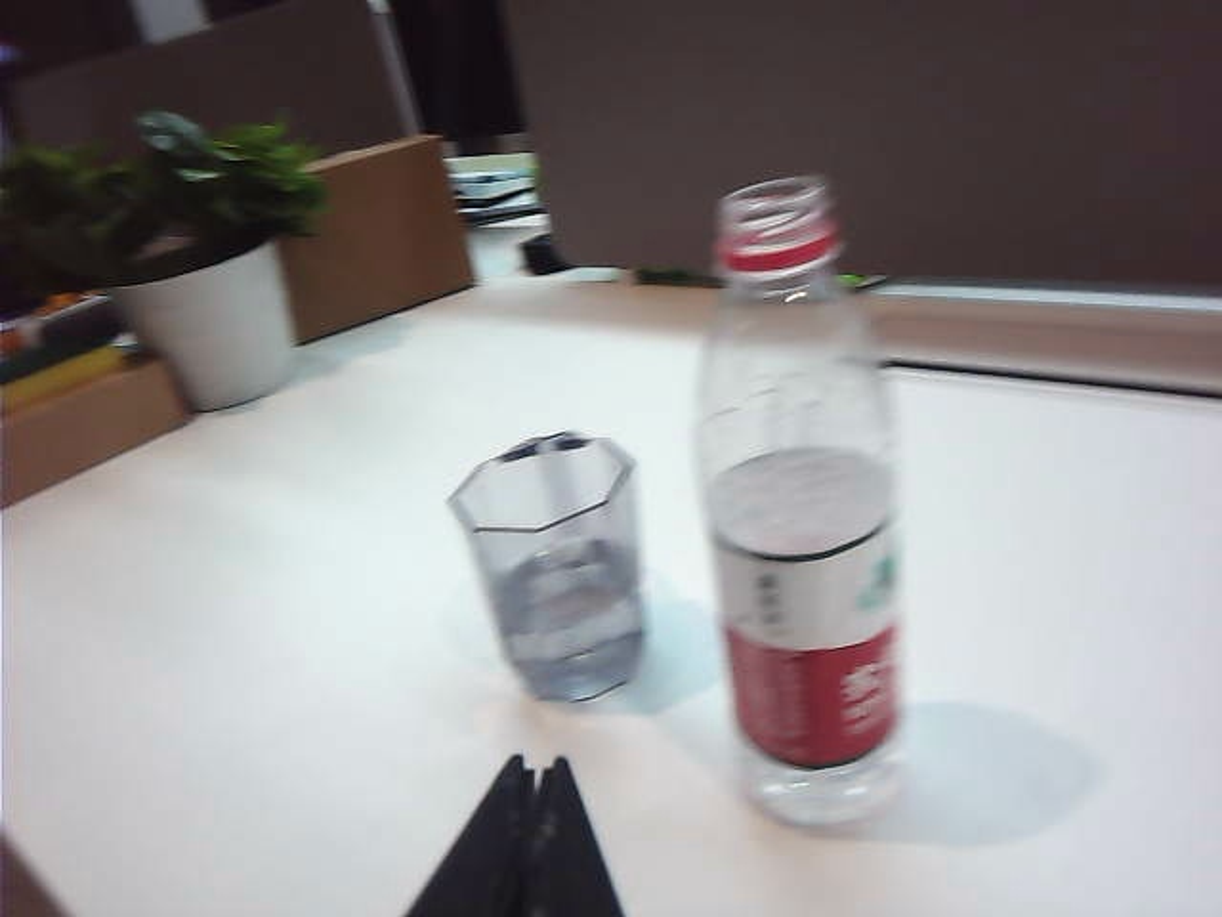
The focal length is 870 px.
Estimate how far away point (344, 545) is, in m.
0.573
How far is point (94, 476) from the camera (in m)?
0.757
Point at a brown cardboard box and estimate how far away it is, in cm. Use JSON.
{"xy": [384, 228], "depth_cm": 101.6}
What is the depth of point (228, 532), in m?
0.619
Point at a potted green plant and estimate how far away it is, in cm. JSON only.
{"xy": [207, 251], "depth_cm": 84.9}
